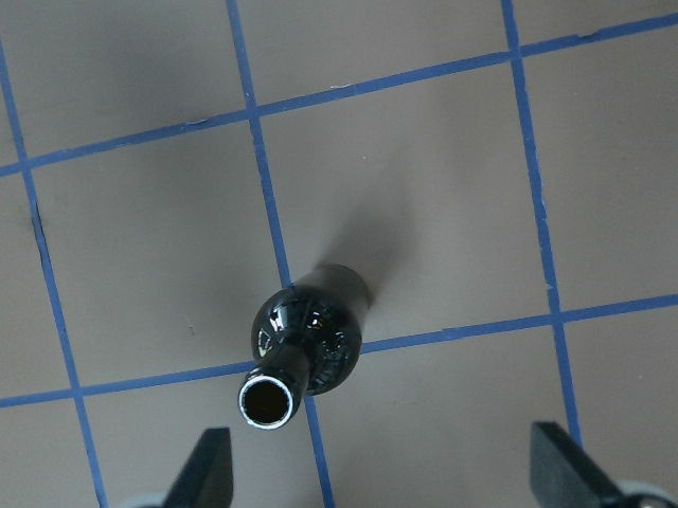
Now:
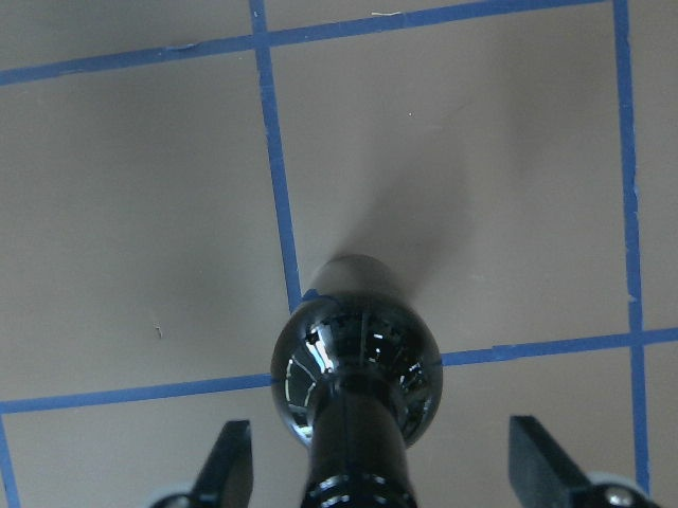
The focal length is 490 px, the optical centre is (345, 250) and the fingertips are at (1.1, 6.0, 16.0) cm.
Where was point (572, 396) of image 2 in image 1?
[509, 366]
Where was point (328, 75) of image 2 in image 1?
[302, 134]
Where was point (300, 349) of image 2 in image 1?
[266, 323]
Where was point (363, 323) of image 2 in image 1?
[308, 305]
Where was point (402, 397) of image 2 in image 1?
[323, 351]
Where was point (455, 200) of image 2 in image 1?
[403, 219]
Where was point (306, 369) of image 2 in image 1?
[267, 334]
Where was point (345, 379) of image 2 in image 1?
[287, 336]
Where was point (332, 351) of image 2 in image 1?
[285, 323]
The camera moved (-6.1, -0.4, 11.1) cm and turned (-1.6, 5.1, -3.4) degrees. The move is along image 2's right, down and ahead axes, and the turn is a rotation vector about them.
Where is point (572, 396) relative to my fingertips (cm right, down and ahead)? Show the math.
In image 1: (509, 366)
Lens distortion: small
With the camera's turn undone = (509, 366) rotated by (1.6, -5.1, 3.4) degrees = (454, 357)
Parallax in x = 454 - 572 = -118 px
Pixels from centre = 454 - 345 = 109 px
Depth = (focal length · move right - pixels from centre · move ahead) / parallax = (490 · (-6.1) - 109 · 11.1) / (-118) = (-2989 - 1209.9) / (-118) = -4198.9 / (-118) = 35.6 cm
Right of the camera = (x - centre x) · depth / focal length = (572 - 345) · 35.6 / 490 = 16.5 cm
Down from the camera = (y - centre y) · depth / focal length = (396 - 250) · 35.6 / 490 = 10.6 cm
From the fingertips = (right, down, depth) - fingertips = (16.5, 10.6, 35.6) - (1.1, 6.0, 16.0) = (15.4, 4.6, 19.6) cm
Between the fingers? no
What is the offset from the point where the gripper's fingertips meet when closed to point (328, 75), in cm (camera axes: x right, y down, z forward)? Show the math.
In image 1: (302, 134)
Lens distortion: small
With the camera's turn undone = (302, 134) rotated by (1.6, -5.1, 3.4) degrees = (265, 114)
Parallax in x = 265 - 328 = -63 px
Pixels from centre = 265 - 345 = -80 px
Depth = (focal length · move right - pixels from centre · move ahead) / parallax = (490 · (-6.1) - (-80) · 11.1) / (-63) = (-2989 - (-888)) / (-63) = -2101 / (-63) = 33.3 cm
Right of the camera = (x - centre x) · depth / focal length = (328 - 345) · 33.3 / 490 = -1.2 cm
Down from the camera = (y - centre y) · depth / focal length = (75 - 250) · 33.3 / 490 = -11.9 cm
From the fingertips = (right, down, depth) - fingertips = (-1.2, -11.9, 33.3) - (1.1, 6.0, 16.0) = (-2.3, -17.9, 17.3) cm
Between the fingers? no
